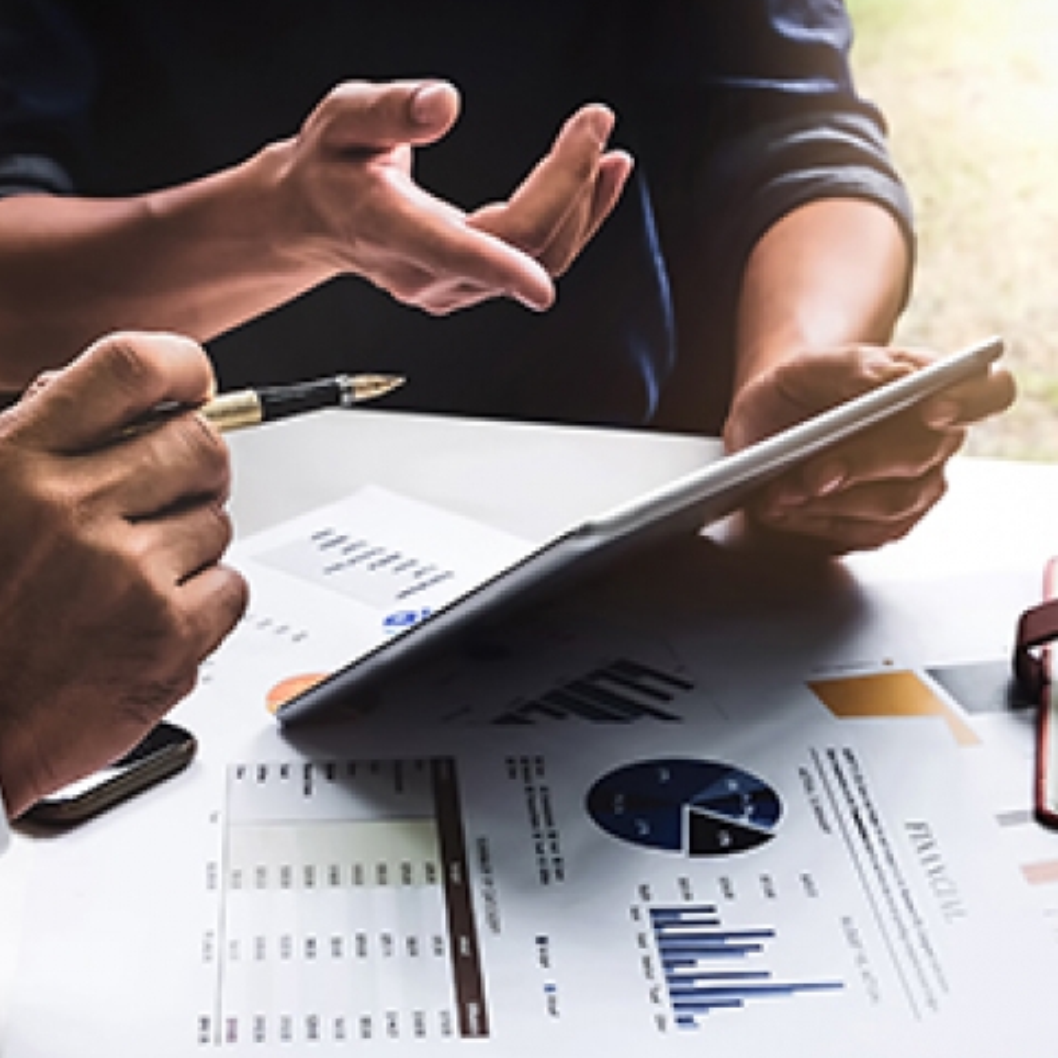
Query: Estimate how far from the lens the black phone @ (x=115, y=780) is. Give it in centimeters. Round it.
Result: Approximately 74 centimeters.
